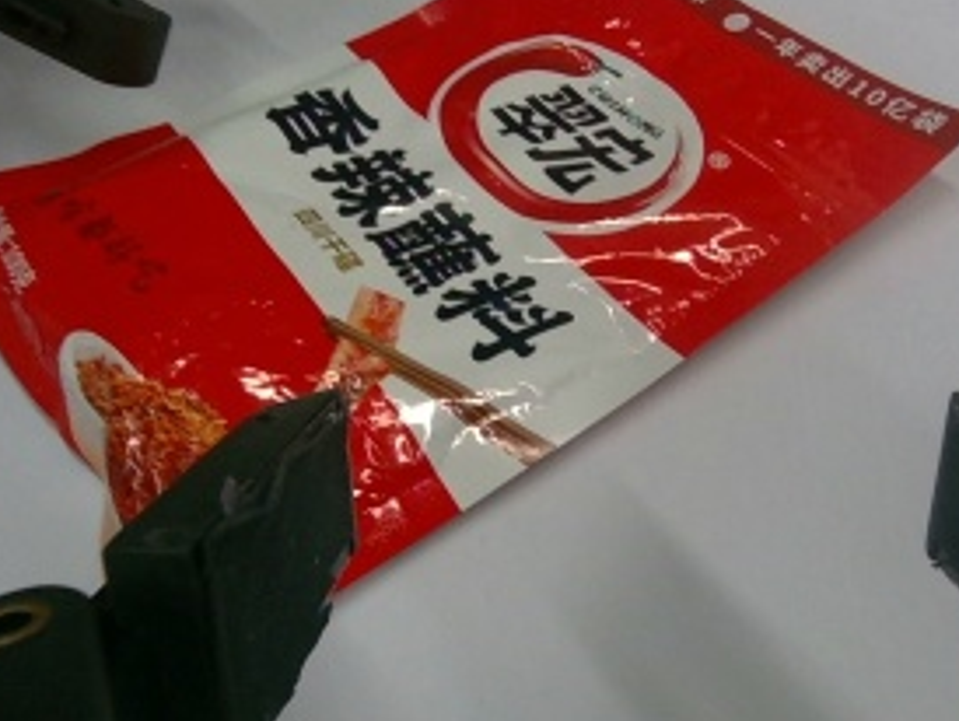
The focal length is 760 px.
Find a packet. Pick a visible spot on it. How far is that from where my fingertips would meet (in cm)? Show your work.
Where the fingertips would meet: pixel (635, 449), depth ≈ 11.2 cm
Packet: pixel (467, 229), depth ≈ 18.9 cm
Forward = object depth − fingertip depth = 18.9 − 11.2 = 7.7 cm
Right of the fingertips ≈ -3.6 cm
Down from the fingertips ≈ -4.9 cm
Total distance = √(forward² + right² + down²) = √(7.7² + (-3.6)² + (-4.9)²) = 9.8 cm
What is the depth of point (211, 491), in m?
0.07
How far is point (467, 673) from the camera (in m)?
0.14
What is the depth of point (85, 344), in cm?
15.7
